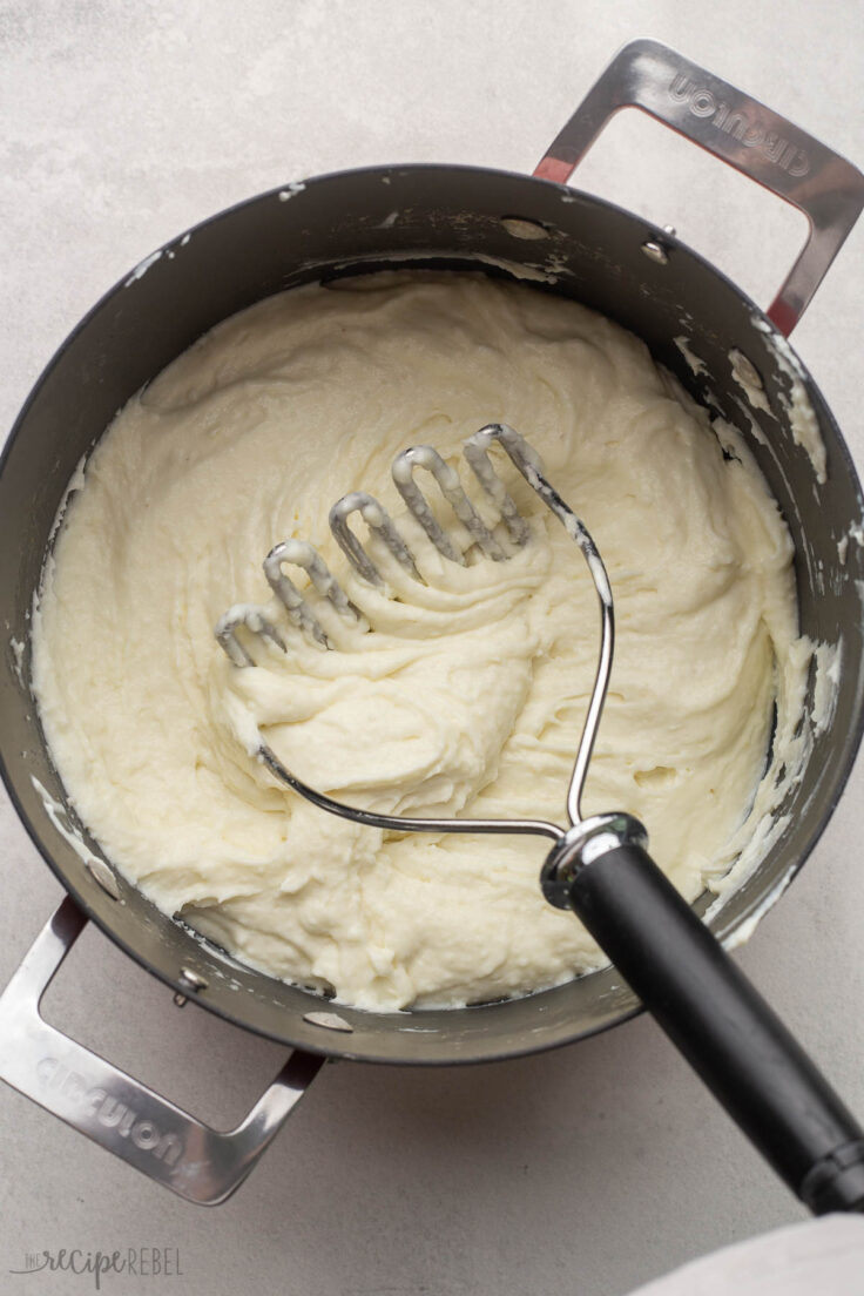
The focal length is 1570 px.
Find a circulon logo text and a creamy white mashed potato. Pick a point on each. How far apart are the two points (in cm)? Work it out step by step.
Circulon logo text: pixel (110, 1111), depth ≈ 41.3 cm
Creamy white mashed potato: pixel (427, 648), depth ≈ 47.2 cm
Gap in the image plane ≈ 14.7 cm
Depth gap = 47.2 - 41.3 = 5.9 cm
Straight-line distance = √(gap in the image plane² + depth gap²) = √(14.7² + 5.9²) = 15.8 cm
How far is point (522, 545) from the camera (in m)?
0.484
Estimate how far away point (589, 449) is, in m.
0.484
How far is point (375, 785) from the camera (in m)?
0.454
